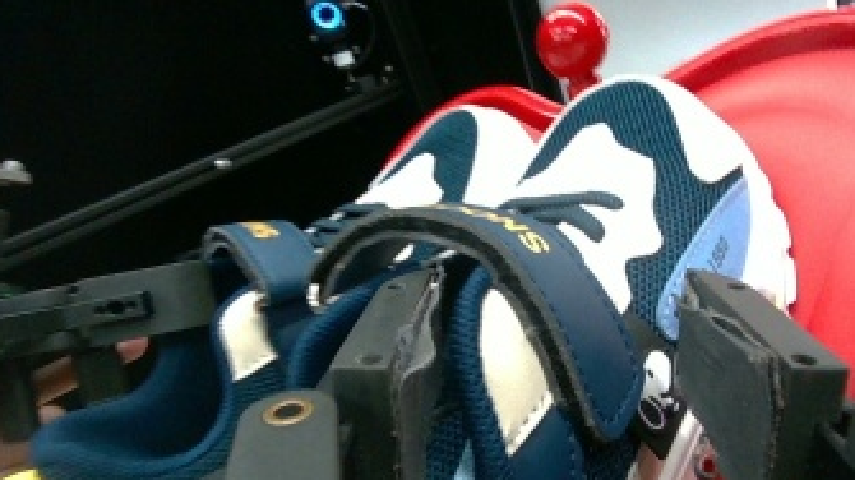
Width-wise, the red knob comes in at 3.1 centimeters.
